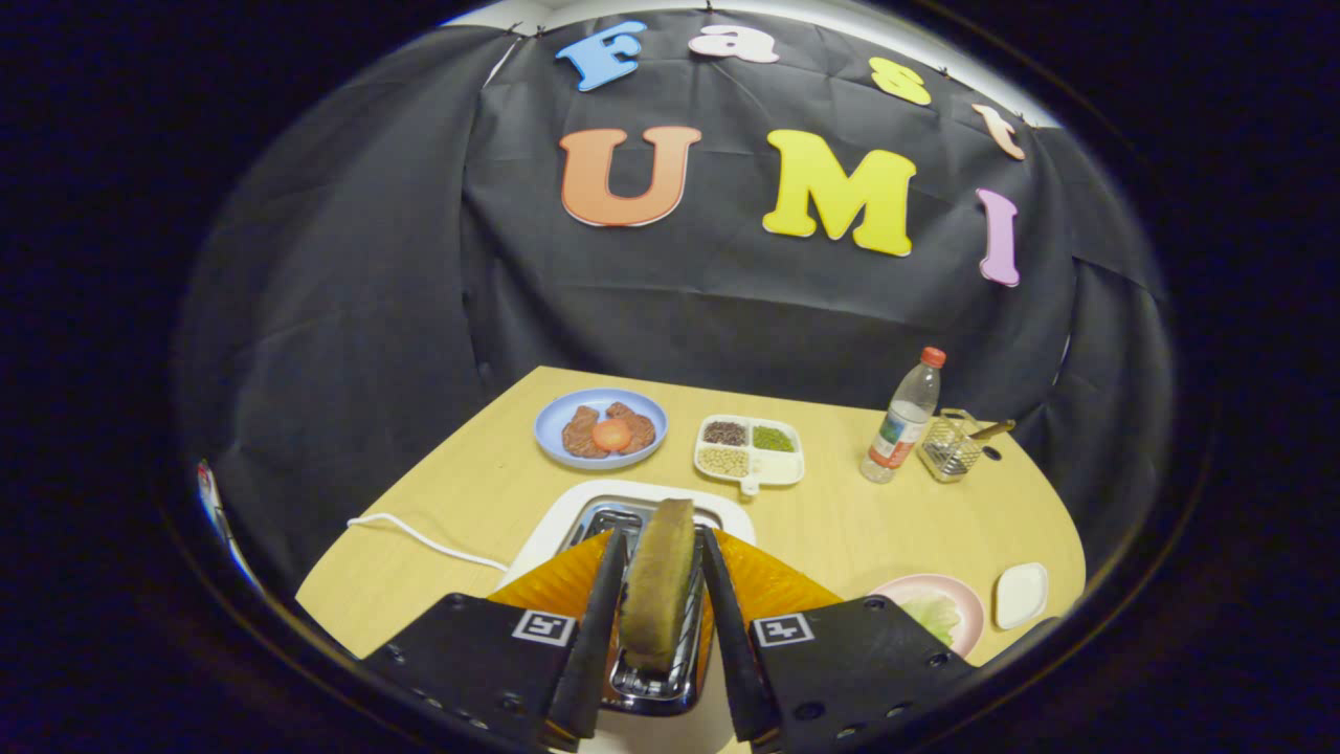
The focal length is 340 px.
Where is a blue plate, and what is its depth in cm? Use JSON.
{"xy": [551, 420], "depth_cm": 48.9}
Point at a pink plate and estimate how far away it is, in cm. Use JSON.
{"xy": [918, 584], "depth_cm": 22.0}
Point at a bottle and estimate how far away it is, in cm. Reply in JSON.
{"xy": [914, 401], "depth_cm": 36.8}
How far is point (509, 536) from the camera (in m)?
0.297
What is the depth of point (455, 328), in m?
0.682
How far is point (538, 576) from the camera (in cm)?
8.6
